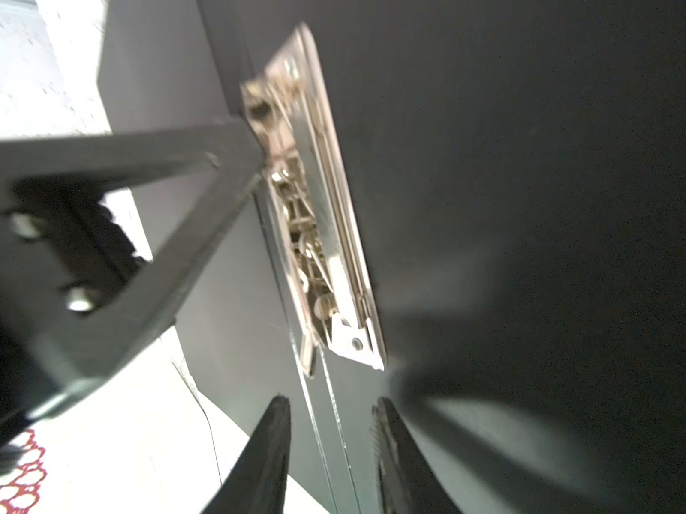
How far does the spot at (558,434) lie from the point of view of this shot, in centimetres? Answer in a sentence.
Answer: The spot at (558,434) appears at a camera distance of 6.5 centimetres.
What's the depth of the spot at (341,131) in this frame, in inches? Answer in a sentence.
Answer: In this image, the depth of the spot at (341,131) is roughly 3.0 inches.
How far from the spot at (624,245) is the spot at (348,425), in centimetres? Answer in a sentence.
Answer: The segment joining the spot at (348,425) and the spot at (624,245) has a length of 11.1 centimetres.
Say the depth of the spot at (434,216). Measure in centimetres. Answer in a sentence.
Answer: The distance between the lens and the spot at (434,216) is 6.6 centimetres.
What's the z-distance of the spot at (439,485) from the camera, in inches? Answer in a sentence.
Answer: In this image, the depth of the spot at (439,485) is roughly 2.5 inches.
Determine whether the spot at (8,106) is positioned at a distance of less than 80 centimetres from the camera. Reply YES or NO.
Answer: YES.
